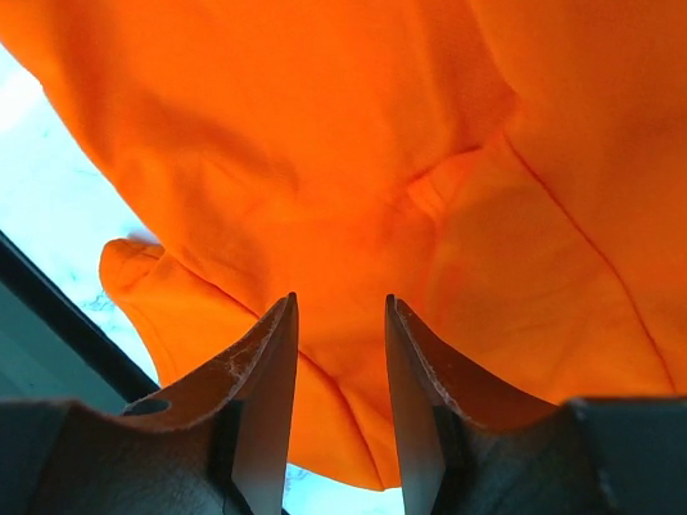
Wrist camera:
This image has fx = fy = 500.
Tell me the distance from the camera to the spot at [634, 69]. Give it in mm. 147 millimeters
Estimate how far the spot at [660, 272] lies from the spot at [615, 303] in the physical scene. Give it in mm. 19 millimeters
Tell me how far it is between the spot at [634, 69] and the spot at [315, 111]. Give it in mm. 104 millimeters
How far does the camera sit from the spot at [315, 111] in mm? 183 millimeters
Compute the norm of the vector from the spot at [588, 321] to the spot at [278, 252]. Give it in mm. 130 millimeters
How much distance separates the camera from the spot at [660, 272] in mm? 180 millimeters
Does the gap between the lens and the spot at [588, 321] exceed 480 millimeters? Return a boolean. false
